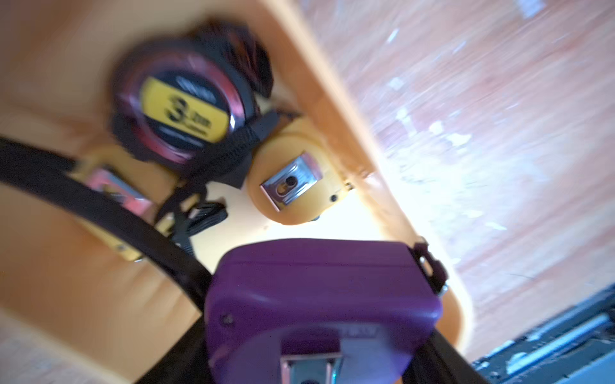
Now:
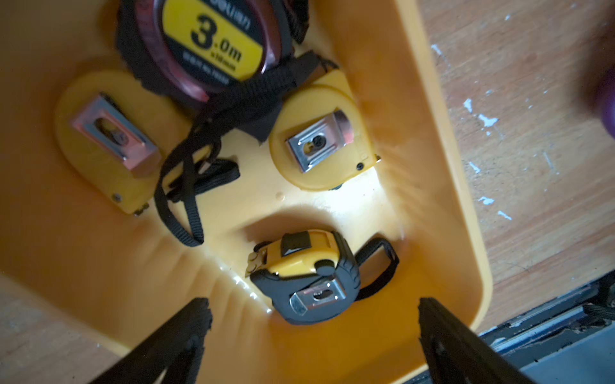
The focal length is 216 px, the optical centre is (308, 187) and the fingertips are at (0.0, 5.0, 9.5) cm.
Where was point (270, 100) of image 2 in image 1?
[238, 155]
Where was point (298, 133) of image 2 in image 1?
[271, 177]
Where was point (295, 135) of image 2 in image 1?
[268, 179]
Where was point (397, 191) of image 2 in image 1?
[378, 215]
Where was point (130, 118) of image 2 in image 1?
[127, 181]
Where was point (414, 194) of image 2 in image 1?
[389, 219]
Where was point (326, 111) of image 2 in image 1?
[293, 155]
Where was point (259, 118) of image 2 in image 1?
[232, 170]
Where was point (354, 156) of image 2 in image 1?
[327, 189]
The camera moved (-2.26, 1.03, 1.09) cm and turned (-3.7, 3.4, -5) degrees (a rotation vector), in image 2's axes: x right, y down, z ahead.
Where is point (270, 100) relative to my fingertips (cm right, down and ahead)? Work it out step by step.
Same point in image 1: (238, 155)
Lens distortion: small
With the camera's turn undone = (238, 155) rotated by (3.7, -3.4, 5) degrees = (226, 133)
Parallax in x = 226 - 270 = -44 px
Pixels from centre = 226 - 308 = -82 px
Depth = (focal length * move right - pixels from centre * move ahead) / parallax = (216 * (-2.26) - (-82) * 1.09) / (-44) = (-488.16 - (-89.38)) / (-44) = -398.78 / (-44) = 9.1 cm
Right of the camera ≈ -1.6 cm
Down from the camera ≈ -3.5 cm
From the fingertips = (right, down, depth) - fingertips = (-1.6, -3.5, 9.1) - (0.0, 5.0, 9.5) = (-1.6, -8.5, -0.4) cm
Between the fingers? no
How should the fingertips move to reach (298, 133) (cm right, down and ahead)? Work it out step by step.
Same point in image 1: (271, 177)
Lens distortion: small
With the camera's turn undone = (271, 177) rotated by (3.7, -3.4, 5) degrees = (259, 159)
Parallax in x = 259 - 298 = -39 px
Pixels from centre = 259 - 308 = -49 px
Depth = (focal length * move right - pixels from centre * move ahead) / parallax = (216 * (-2.26) - (-49) * 1.09) / (-39) = (-488.16 - (-53.41)) / (-39) = -434.75 / (-39) = 11.1 cm
Right of the camera ≈ -0.5 cm
Down from the camera ≈ -2.6 cm
From the fingertips = (right, down, depth) - fingertips = (-0.5, -2.6, 11.1) - (0.0, 5.0, 9.5) = (-0.5, -7.6, 1.6) cm
Between the fingers? no
